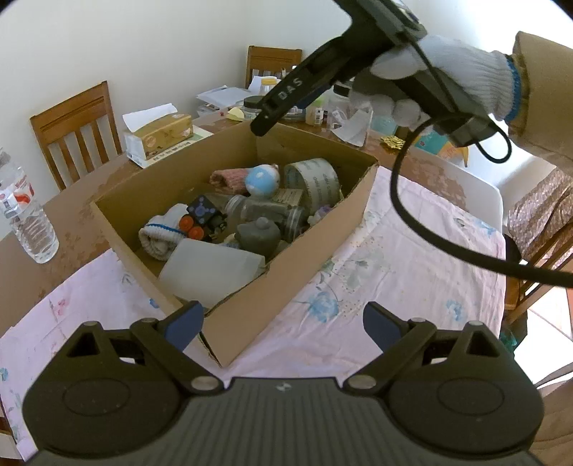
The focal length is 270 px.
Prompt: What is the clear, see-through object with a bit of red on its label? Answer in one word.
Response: Bottle

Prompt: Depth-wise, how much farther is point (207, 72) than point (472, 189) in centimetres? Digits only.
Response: 74.6

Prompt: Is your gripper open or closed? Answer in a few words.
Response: It is open.

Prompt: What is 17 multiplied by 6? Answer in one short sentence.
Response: 17 multiplied by 6 is 102.

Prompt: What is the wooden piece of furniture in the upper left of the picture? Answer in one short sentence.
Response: It is a wooden chair with a slatted back.

